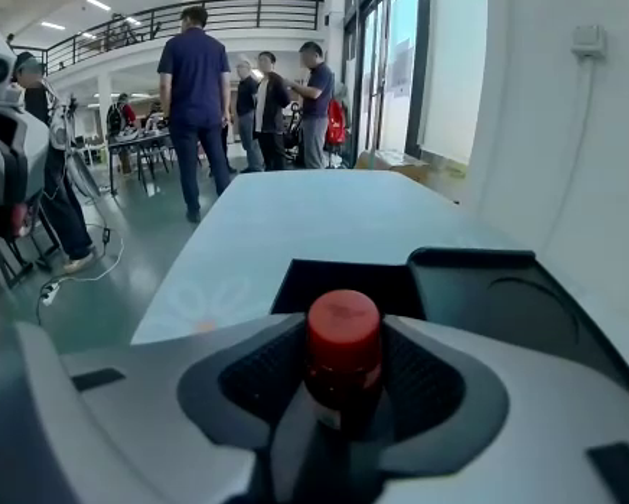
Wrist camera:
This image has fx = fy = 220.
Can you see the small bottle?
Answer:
yes
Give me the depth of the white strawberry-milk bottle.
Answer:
No white strawberry-milk bottle in view, so I can't say.
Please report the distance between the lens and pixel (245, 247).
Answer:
34.4 cm
